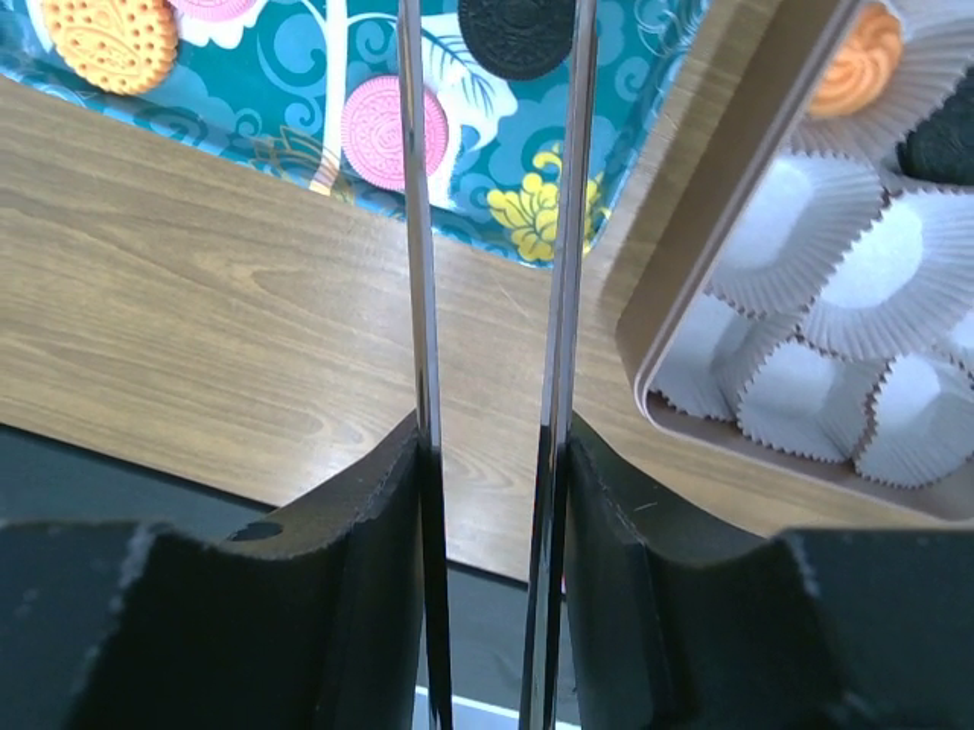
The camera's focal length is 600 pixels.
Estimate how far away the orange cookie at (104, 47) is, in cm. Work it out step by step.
Real size ≈ 4.6 cm
Endpoints: (55, 47), (175, 47)
Apparent size = 175 − 55 = 120 px
Depth = focal length × real size / apparent size = 600 × 4.6 / 120 = 23.0 cm
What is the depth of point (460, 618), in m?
0.41
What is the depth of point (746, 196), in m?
0.20
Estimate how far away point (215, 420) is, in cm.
33.1
